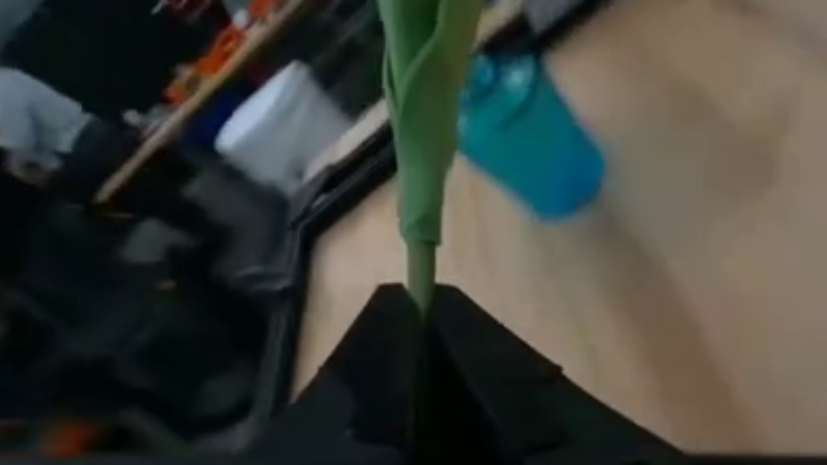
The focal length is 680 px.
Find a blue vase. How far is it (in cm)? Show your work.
Position in the image: (526, 143)
Endpoints: (478, 166), (568, 108)
Apparent size = sqrt((568 - 478)^2 + (166 - 108)^2) = 107 px
True size: about 5.8 cm
Depth = focal length * true size / apparent size = 680 * 5.8 / 107 = 36.9 cm
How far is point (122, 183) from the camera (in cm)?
290.6
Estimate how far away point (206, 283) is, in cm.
245.1
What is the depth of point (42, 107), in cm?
313.6
